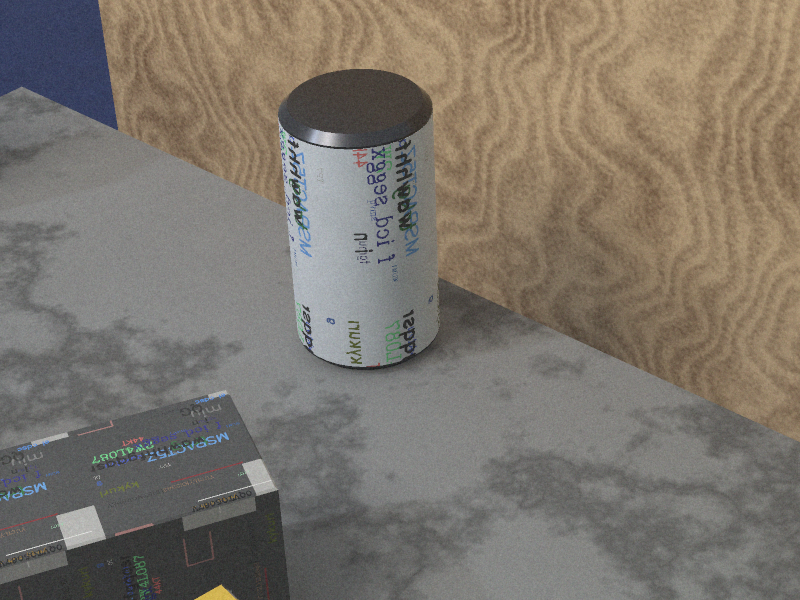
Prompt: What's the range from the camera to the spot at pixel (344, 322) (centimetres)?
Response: about 74.6 centimeters

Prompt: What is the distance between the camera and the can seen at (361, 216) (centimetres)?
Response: about 71.3 centimeters

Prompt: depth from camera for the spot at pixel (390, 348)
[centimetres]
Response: about 75.4 centimeters

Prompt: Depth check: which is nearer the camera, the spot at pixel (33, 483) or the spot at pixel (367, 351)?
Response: the spot at pixel (33, 483)

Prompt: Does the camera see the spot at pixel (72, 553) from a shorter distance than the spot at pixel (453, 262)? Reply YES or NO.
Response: YES

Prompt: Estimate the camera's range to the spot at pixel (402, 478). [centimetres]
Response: about 70.2 centimeters

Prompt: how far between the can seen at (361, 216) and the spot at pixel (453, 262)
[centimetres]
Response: about 22.0 centimeters

